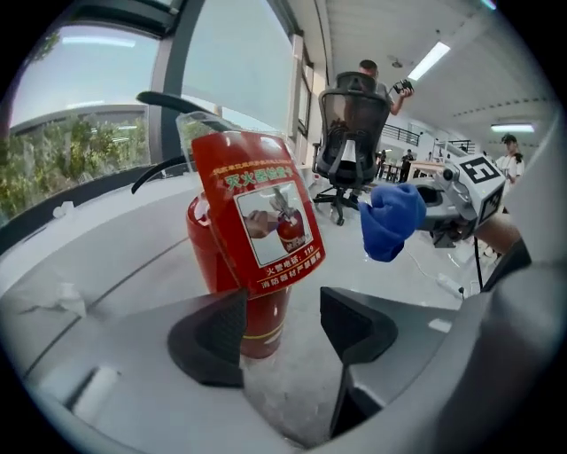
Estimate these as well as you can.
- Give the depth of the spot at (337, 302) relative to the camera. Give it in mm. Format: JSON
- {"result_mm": 65}
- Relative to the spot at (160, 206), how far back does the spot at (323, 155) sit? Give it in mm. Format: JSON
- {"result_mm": 788}
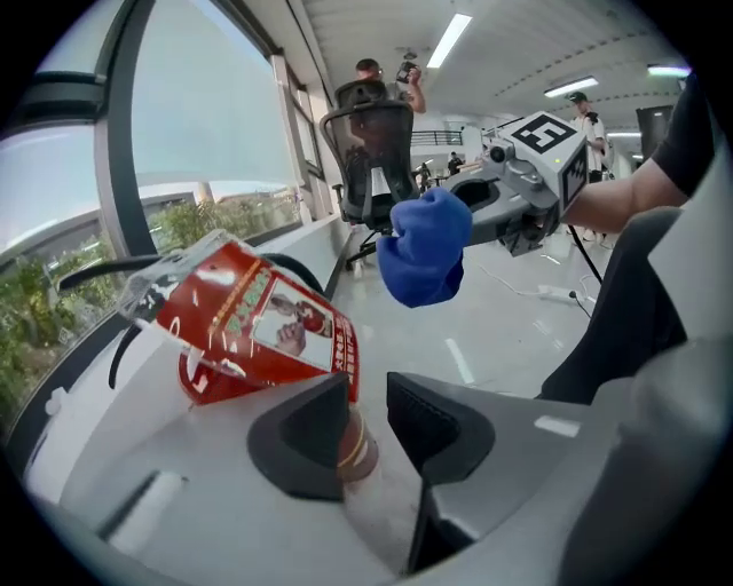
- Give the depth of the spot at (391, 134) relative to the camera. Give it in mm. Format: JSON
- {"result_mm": 743}
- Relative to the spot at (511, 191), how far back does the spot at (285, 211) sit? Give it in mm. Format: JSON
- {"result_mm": 1122}
